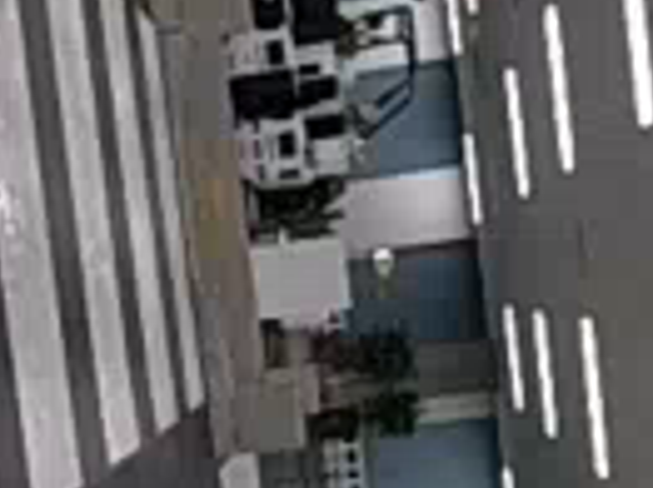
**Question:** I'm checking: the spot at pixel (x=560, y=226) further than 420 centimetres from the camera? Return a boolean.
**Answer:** true

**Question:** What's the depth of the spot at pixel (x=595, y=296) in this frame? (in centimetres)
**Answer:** roughly 843.9 centimetres

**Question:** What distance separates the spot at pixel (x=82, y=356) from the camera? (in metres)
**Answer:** roughly 3.821 metres

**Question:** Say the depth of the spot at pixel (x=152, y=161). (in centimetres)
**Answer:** roughly 569.5 centimetres

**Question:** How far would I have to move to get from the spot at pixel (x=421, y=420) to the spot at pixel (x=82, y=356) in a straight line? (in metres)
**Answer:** roughly 10.823 metres

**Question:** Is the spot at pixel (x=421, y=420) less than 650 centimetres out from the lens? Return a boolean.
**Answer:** false

